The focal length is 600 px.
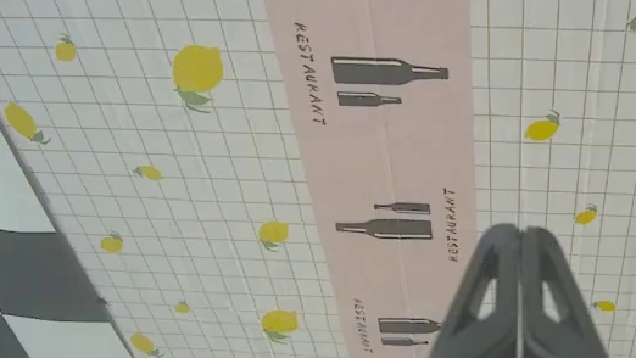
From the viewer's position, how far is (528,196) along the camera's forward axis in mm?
1007

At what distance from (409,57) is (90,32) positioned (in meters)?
0.546

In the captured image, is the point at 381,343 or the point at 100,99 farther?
the point at 381,343

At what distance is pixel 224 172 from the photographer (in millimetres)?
1242

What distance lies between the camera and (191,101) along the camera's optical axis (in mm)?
1159

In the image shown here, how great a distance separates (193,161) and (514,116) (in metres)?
0.633

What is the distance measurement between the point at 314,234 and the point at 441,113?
42.2cm

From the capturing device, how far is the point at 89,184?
4.559 feet

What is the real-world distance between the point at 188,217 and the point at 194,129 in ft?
0.779

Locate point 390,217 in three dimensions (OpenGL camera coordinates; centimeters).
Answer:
(13.8, -7.4, -114.8)

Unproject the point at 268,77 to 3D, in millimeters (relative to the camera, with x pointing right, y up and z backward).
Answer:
(-75, 171, -1071)

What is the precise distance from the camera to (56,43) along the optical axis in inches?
46.31

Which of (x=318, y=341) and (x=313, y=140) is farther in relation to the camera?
(x=318, y=341)

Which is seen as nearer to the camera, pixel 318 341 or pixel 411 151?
pixel 411 151

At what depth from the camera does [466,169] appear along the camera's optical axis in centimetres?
101.9

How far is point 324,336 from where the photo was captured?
4.813 ft

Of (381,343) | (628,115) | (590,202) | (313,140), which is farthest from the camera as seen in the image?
(381,343)

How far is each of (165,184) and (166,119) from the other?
166 millimetres

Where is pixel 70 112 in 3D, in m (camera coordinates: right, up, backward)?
(-0.438, 0.122, -1.274)

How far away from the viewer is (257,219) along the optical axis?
1.296 metres

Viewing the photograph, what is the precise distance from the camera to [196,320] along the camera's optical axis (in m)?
1.586

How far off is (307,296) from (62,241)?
562 mm

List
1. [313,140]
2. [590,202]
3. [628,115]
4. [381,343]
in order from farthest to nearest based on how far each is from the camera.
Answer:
[381,343], [313,140], [590,202], [628,115]
